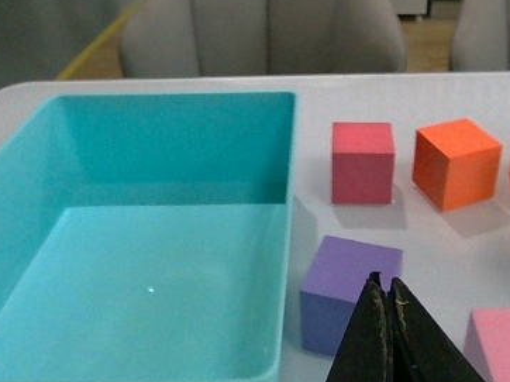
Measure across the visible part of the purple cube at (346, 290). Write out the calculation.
Actual size ≈ 8.4 cm
Opposite edges: (319, 352), (367, 242)
Size in the image = √((367 - 319)² + (352 - 242)²) = 120 px
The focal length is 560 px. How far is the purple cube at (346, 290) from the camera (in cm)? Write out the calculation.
Distance = focal length × actual size / size in the image = 560 × 8.4 / 120 = 39.2 cm
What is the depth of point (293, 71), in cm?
100.9
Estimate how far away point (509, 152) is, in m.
0.63
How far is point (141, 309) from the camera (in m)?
0.44
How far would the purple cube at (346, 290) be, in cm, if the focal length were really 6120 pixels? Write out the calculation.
Distance = focal length × actual size / size in the image = 6120 × 8.4 / 120 = 428.4 cm
